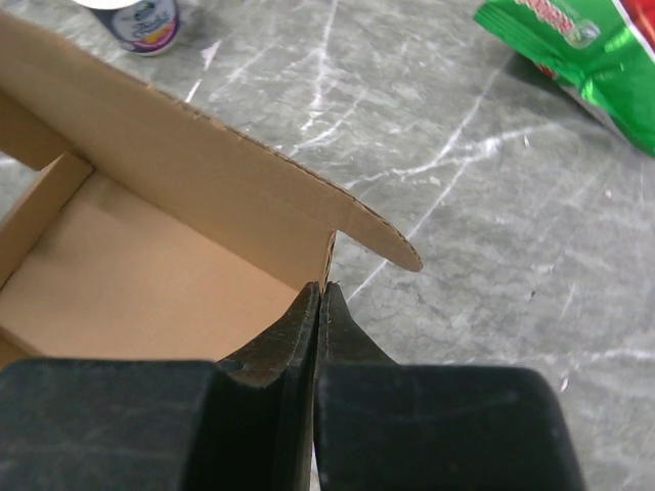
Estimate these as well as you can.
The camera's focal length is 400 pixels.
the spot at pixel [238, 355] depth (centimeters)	8.3
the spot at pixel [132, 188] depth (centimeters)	27.6
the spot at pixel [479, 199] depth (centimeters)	30.8
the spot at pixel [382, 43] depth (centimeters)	32.7
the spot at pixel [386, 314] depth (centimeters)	28.8
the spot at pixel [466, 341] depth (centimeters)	28.8
